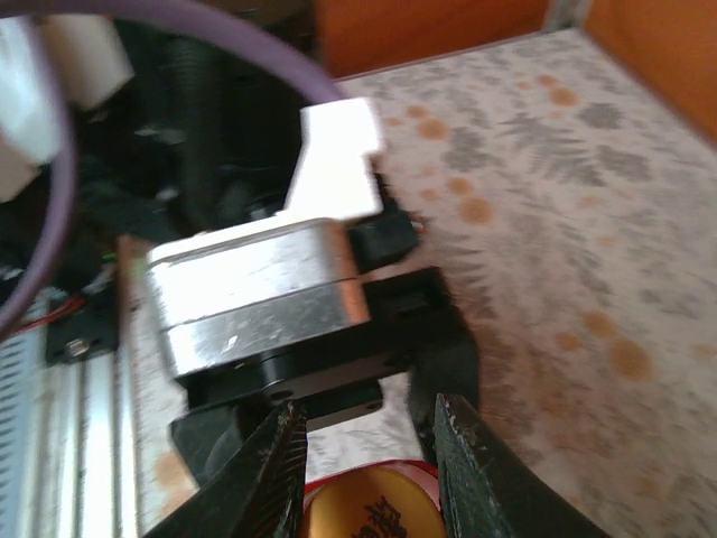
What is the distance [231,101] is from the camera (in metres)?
0.144

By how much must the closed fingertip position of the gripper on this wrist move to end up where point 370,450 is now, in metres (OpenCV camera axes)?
(0.006, 0.115, 0.266)

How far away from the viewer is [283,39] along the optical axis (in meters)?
0.131

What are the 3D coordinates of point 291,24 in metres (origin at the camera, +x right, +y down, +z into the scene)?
(-0.021, -0.075, 0.130)

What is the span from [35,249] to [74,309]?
0.297 feet

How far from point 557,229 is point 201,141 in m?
0.424

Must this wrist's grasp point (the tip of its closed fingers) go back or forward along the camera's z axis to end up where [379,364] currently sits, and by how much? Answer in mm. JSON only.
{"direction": "forward", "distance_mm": 51}

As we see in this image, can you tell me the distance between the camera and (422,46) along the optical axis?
0.716 m

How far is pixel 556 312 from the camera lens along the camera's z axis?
0.424 metres

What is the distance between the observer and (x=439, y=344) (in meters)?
0.139

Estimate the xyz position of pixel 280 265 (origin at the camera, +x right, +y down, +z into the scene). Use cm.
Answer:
(-1.5, -0.2, 8.5)

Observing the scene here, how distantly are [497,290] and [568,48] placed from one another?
46.6cm

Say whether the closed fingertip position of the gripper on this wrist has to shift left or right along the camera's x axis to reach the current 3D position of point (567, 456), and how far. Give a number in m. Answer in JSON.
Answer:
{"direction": "right", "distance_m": 0.167}

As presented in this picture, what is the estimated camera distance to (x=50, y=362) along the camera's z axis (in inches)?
15.88

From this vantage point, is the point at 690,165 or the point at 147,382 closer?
the point at 147,382

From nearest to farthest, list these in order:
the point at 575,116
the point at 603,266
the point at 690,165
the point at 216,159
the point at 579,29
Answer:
the point at 216,159, the point at 603,266, the point at 690,165, the point at 575,116, the point at 579,29

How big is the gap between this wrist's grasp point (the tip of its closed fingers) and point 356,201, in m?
0.049

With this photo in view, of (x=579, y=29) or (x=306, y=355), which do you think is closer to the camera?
(x=306, y=355)

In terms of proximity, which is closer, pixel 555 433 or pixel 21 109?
pixel 21 109

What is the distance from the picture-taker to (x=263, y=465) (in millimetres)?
64

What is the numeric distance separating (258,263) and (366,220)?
0.028m

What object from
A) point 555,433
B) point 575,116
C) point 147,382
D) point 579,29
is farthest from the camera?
point 579,29

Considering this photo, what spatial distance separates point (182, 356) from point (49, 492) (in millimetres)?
382

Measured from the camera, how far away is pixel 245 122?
0.151 metres

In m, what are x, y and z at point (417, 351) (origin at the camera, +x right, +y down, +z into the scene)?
(0.018, 0.025, 0.141)

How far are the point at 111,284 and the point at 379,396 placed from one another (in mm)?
382

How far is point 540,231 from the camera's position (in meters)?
0.479
